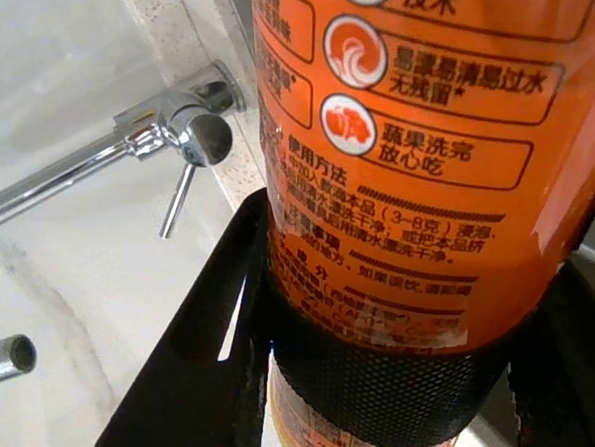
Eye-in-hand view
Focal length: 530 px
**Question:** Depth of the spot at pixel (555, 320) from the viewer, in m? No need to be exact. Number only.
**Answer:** 0.08

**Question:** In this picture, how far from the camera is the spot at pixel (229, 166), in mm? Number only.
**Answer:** 583

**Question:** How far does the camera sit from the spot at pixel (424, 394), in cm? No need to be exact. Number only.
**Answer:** 8

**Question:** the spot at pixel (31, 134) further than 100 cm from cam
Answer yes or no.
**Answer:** No

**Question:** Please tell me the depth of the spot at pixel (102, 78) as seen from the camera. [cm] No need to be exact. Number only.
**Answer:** 49

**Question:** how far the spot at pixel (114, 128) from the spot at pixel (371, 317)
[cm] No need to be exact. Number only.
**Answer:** 43

